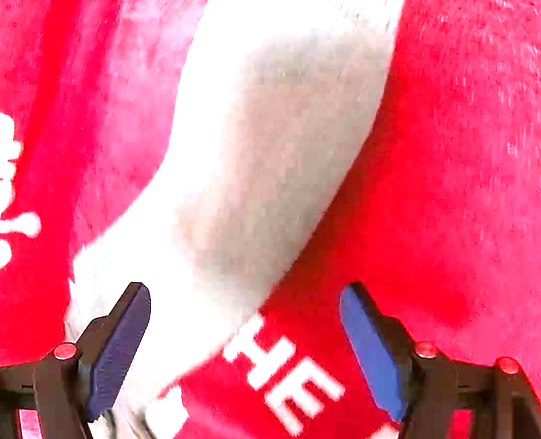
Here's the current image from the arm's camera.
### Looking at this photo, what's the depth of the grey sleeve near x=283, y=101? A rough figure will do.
13 cm

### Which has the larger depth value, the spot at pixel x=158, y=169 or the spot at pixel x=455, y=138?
the spot at pixel x=158, y=169

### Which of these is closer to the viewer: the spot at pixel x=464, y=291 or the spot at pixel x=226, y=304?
the spot at pixel x=464, y=291

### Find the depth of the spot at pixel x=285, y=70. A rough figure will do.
13 cm

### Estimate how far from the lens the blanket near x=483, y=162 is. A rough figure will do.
9 cm

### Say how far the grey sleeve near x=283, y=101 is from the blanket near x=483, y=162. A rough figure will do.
9 cm

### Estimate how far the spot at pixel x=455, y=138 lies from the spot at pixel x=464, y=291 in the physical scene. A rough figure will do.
5 cm

